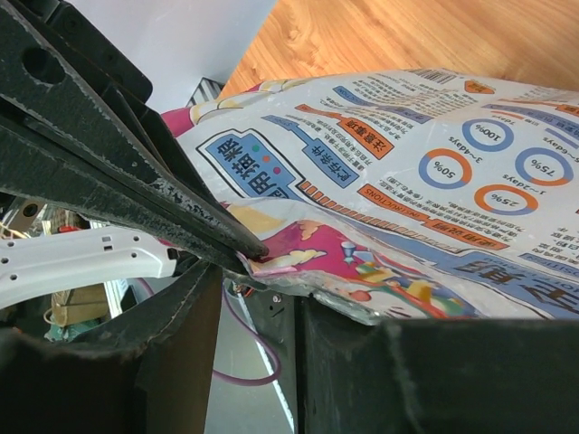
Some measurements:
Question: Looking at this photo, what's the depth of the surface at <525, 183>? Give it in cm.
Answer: 18.2 centimetres

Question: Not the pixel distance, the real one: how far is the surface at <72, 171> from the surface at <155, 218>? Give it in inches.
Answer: 1.0 inches

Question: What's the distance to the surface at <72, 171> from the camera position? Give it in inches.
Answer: 3.9 inches

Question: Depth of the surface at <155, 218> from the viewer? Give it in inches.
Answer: 4.3 inches

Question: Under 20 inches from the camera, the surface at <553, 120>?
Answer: yes

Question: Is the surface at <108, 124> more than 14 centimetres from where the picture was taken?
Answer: no

